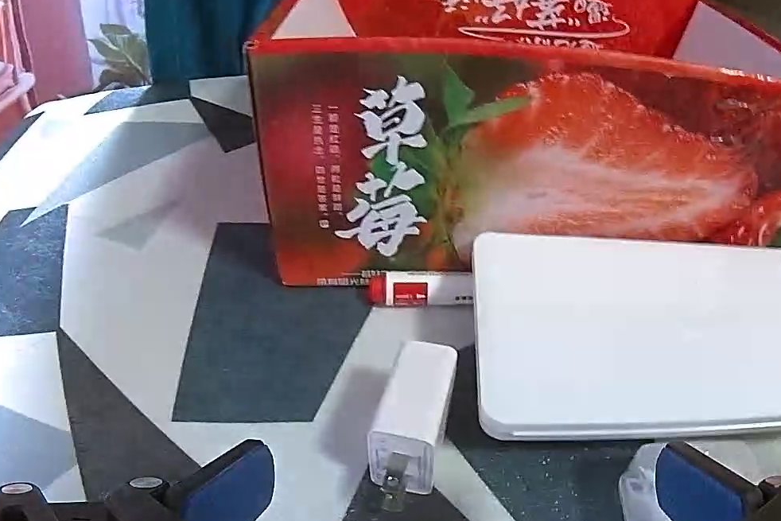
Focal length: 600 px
To be horizontally centred in the wrist-camera photo, does the flat white case near (656, 334) need to move right or left?
Left
If the red strawberry-printed box near (537, 151) were picked up and set down at the flat white case near (656, 334), which way would it have moved across the image: left or right?
Right
The white plug adapter stays put; if you carried the red strawberry-printed box near (537, 151) there, would you move it right or left across the image?
Left
Does the white plug adapter have a width below 46 millimeters?
Yes
In the wrist camera image, which vertical direction is the white plug adapter from the red strawberry-printed box near (537, 151)? Reply with down or up.
Down
With respect to the picture, does the flat white case near (656, 334) head down or up to reach the red strawberry-printed box near (537, 151)?
Up
